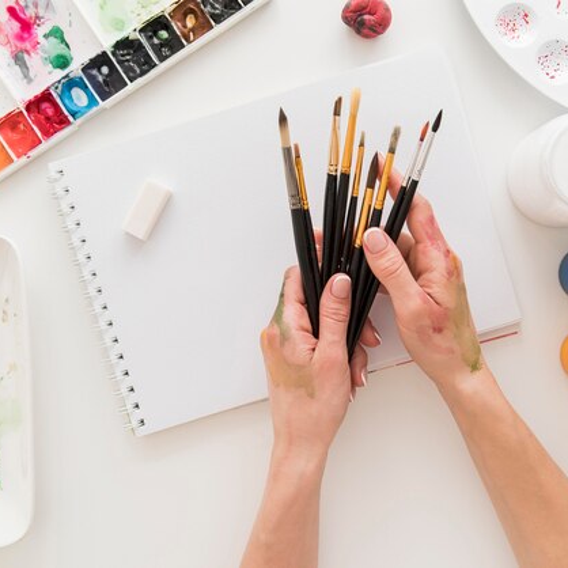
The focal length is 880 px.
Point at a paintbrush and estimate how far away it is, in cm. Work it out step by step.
Pixel: (394, 238)
Edges: (348, 352), (440, 110)
Apparent span = √((440 − 348)² + (352 − 110)²) = 259 px
Physical span ≈ 17.9 cm
Distance = focal length × physical span / apparent span = 880 × 17.9 / 259 = 60.8 cm
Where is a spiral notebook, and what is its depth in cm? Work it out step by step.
Pixel: (246, 235)
Edges: (95, 309), (466, 137)
Apparent span = √((466 − 95)² + (309 − 137)²) = 409 px
Physical span ≈ 30.9 cm
Distance = focal length × physical span / apparent span = 880 × 30.9 / 409 = 66.5 cm
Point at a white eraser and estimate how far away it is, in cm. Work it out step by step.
Pixel: (146, 209)
Edges: (132, 235), (161, 185)
Apparent span = √((161 − 132)² + (235 − 185)²) = 58 px
Physical span ≈ 4.3 cm
Distance = focal length × physical span / apparent span = 880 × 4.3 / 58 = 65.2 cm
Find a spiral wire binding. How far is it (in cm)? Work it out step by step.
Pixel: (98, 303)
Edges: (55, 170), (136, 431)
Apparent span = √((136 − 55)² + (431 − 170)²) = 273 px
Physical span ≈ 20.6 cm
Distance = focal length × physical span / apparent span = 880 × 20.6 / 273 = 66.4 cm
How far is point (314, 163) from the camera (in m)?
0.665
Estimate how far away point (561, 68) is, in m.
0.676
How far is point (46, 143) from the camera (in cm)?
65.8
